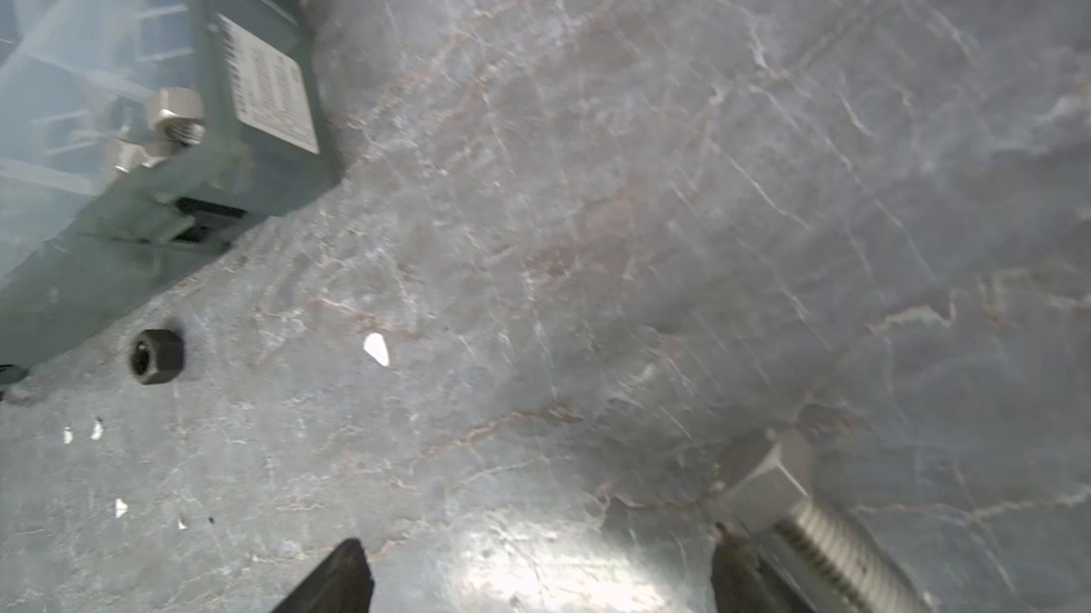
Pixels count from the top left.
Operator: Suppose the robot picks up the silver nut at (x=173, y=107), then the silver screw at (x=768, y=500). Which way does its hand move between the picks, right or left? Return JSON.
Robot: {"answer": "right"}
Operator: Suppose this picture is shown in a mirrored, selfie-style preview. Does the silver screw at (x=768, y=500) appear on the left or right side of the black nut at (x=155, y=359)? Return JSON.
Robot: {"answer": "left"}
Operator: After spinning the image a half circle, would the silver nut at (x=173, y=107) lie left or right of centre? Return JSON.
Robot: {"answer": "right"}
